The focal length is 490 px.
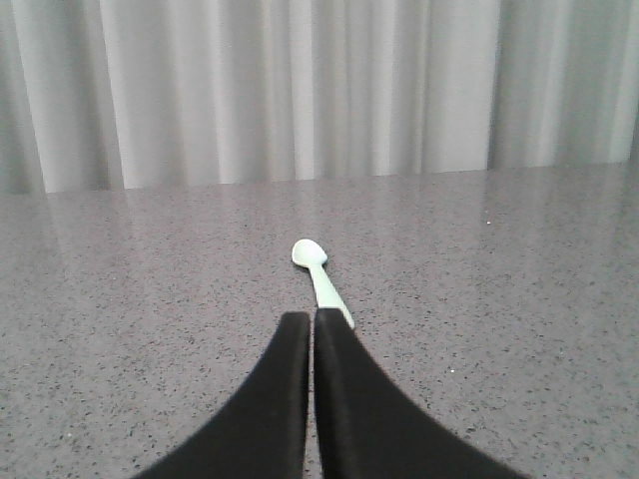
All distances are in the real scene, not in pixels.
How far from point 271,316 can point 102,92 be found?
0.530 metres

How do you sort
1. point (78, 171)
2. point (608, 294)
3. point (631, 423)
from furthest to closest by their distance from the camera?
point (78, 171)
point (608, 294)
point (631, 423)

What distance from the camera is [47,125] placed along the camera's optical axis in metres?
0.723

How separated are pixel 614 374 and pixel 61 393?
1.105 feet

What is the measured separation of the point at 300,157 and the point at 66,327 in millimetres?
469

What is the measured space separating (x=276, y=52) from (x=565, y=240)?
0.473m

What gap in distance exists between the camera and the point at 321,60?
73.1 centimetres

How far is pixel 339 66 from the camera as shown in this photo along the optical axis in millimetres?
756

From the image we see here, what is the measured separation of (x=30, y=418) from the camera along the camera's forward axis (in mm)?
285

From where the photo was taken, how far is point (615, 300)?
0.387 metres

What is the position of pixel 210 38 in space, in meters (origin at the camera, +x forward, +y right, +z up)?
(0.699, -0.138, 0.254)

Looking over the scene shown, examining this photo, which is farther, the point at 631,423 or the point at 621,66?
the point at 621,66

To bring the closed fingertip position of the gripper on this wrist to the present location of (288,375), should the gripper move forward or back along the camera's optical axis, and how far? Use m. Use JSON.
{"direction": "back", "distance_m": 0.034}

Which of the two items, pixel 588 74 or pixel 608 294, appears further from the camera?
pixel 588 74

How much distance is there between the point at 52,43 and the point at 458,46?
1.924ft

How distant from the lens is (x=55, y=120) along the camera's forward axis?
28.63 inches

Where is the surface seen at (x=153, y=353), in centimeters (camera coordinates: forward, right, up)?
(34.0, -10.6, -9.2)

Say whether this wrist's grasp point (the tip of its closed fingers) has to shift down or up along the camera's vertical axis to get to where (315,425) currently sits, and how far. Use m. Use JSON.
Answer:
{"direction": "down", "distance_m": 0.082}

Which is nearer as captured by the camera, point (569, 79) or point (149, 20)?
point (149, 20)

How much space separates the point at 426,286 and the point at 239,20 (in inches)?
19.10

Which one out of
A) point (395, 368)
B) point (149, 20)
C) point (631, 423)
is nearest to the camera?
point (631, 423)

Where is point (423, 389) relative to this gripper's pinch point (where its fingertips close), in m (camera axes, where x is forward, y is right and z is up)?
(0.176, 0.069, -0.072)

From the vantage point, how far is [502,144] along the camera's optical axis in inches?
32.25

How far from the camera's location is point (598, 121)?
814 mm

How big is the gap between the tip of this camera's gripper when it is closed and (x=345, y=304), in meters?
0.278

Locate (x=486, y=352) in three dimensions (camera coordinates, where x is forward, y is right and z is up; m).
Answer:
(0.329, 0.118, -0.089)

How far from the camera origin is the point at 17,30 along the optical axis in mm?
670
